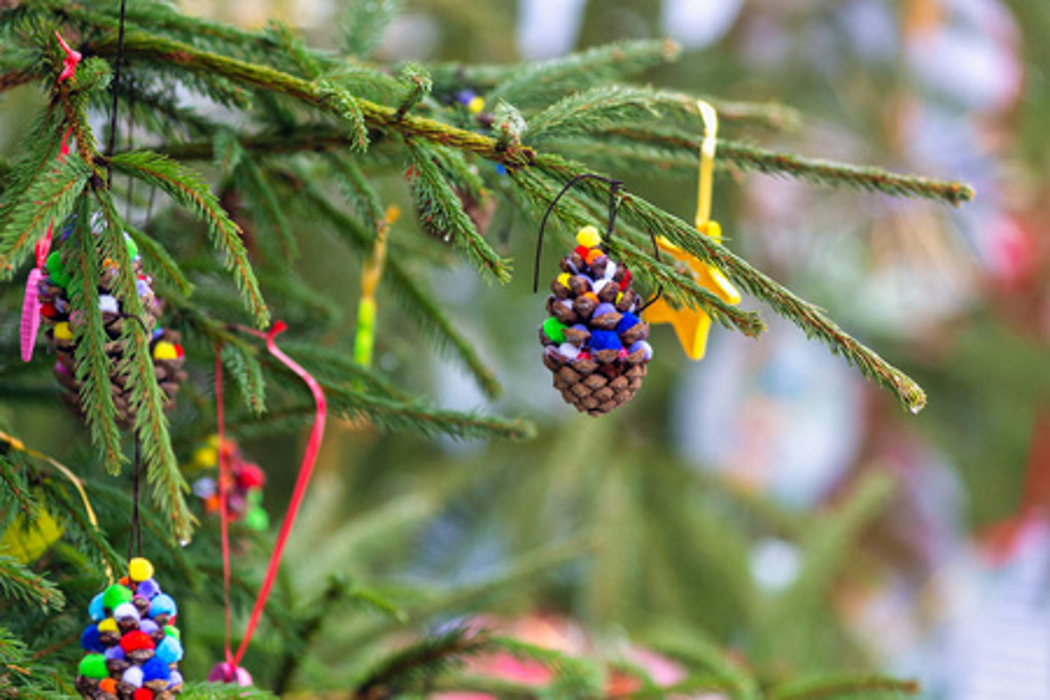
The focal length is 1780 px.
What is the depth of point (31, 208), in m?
0.517
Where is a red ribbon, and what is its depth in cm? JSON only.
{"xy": [295, 498], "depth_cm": 63.3}
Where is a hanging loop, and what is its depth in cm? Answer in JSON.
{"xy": [554, 204], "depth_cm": 55.4}
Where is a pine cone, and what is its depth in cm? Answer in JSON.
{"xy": [593, 330], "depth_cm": 56.8}
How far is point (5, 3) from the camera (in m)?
0.610
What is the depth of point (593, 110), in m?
0.569
